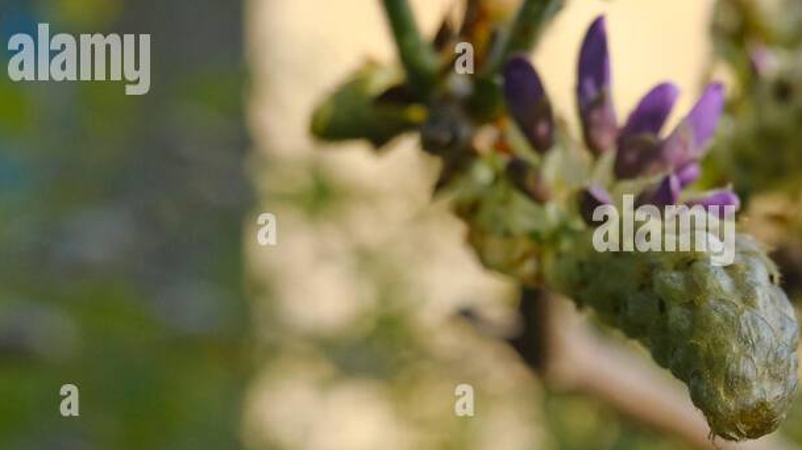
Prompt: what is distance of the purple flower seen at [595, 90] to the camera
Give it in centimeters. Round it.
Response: 27 cm

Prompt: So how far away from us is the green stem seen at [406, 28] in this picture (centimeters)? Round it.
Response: 27 cm

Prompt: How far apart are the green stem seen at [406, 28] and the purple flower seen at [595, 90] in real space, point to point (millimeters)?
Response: 21 mm

